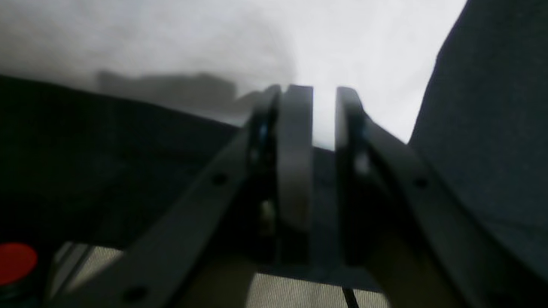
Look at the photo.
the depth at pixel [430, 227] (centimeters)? 6.6
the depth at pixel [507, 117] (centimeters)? 18.9
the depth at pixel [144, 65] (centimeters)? 16.8
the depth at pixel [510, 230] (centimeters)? 21.3
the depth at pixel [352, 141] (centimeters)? 9.0
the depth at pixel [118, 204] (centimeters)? 18.7
